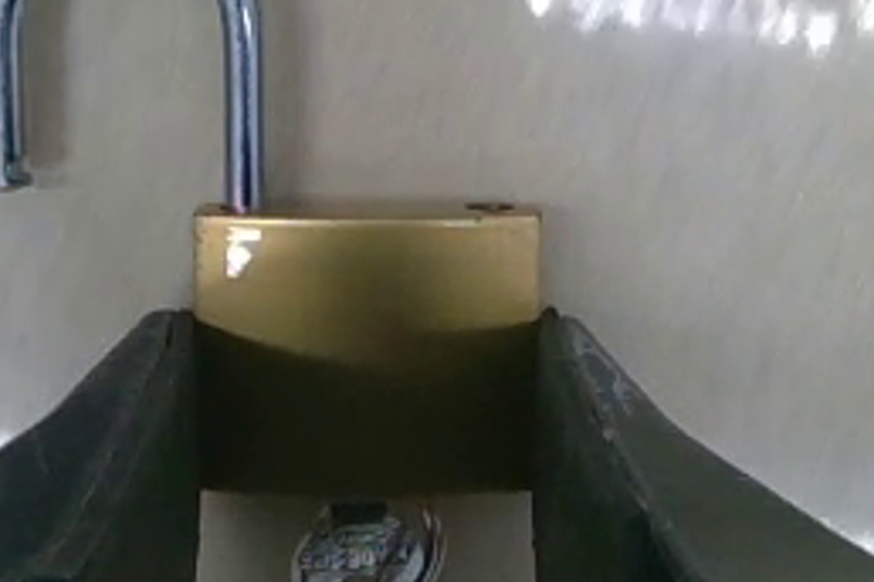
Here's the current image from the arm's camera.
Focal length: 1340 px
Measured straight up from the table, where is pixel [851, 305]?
Roughly 0.000 meters.
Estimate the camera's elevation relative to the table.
Roughly 0.149 meters.
